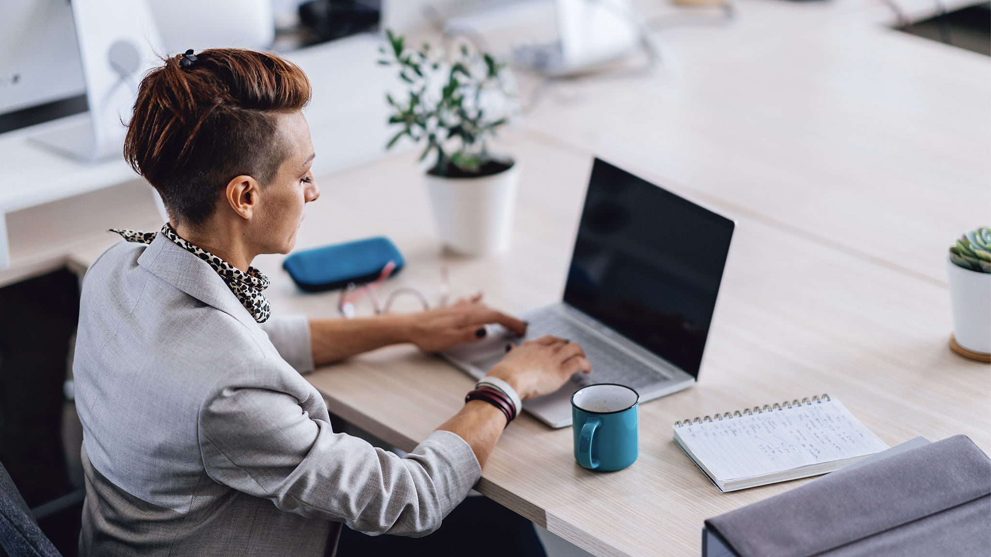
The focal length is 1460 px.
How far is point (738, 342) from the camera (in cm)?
194.4
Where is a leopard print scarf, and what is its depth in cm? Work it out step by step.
Pixel: (222, 268)
Endpoints: (111, 228), (267, 301)
Size in pixels = √((267 - 111)² + (301 - 228)²) = 172 px
Real size ≈ 19.9 cm
Depth = focal length · real size / size in pixels = 1460 · 19.9 / 172 = 168.9 cm
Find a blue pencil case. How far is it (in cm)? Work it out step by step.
Pixel: (342, 264)
Endpoints: (286, 271), (401, 254)
Size in pixels = √((401 - 286)² + (271 - 254)²) = 116 px
Real size ≈ 17.1 cm
Depth = focal length · real size / size in pixels = 1460 · 17.1 / 116 = 215.2 cm
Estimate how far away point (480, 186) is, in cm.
214.5
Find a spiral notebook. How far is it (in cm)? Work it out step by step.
Pixel: (775, 442)
Endpoints: (682, 448), (876, 436)
Size in pixels = √((876 - 682)² + (448 - 436)²) = 194 px
Real size ≈ 22.9 cm
Depth = focal length · real size / size in pixels = 1460 · 22.9 / 194 = 172.3 cm
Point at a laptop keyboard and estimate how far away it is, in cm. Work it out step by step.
Pixel: (597, 354)
Endpoints: (533, 316), (654, 384)
Size in pixels = √((654 - 533)² + (384 - 316)²) = 139 px
Real size ≈ 18.2 cm
Depth = focal length · real size / size in pixels = 1460 · 18.2 / 139 = 191.2 cm
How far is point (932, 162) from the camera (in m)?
2.429
